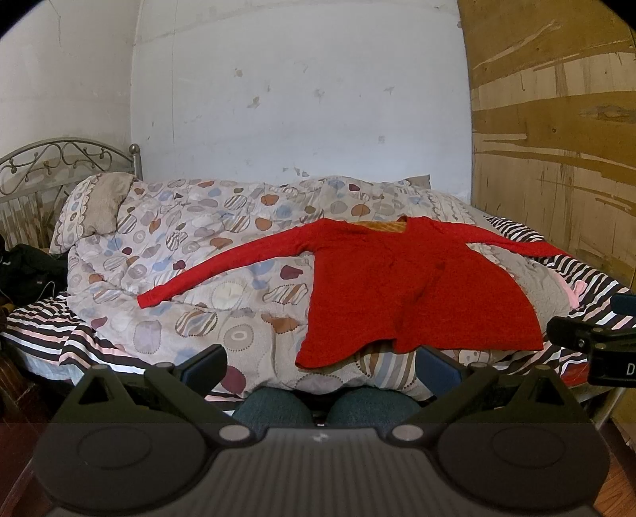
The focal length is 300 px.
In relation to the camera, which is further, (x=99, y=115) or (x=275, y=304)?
(x=99, y=115)

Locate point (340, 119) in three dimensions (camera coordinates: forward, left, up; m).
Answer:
(1.634, -0.111, 0.967)

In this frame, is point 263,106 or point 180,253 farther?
point 263,106

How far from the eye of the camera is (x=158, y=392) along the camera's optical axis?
75mm

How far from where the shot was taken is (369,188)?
1.041m

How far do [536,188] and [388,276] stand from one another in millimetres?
1041

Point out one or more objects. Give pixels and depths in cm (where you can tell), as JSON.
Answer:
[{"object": "metal headboard", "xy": [59, 158]}, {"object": "patterned duvet", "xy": [172, 255], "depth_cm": 71.6}]

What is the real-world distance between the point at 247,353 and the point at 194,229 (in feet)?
1.695

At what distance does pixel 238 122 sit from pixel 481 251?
5.441 feet

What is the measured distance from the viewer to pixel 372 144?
1685mm

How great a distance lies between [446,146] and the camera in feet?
5.386

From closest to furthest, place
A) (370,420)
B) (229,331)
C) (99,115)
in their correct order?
(370,420) < (229,331) < (99,115)

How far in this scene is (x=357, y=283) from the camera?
1.668 ft

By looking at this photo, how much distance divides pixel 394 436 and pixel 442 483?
0.018 metres

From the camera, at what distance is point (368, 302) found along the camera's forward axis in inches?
17.19

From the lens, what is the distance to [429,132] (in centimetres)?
161.9

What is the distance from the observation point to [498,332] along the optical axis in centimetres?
34.8

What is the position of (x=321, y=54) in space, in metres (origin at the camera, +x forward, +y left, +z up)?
(1.468, 0.004, 1.388)
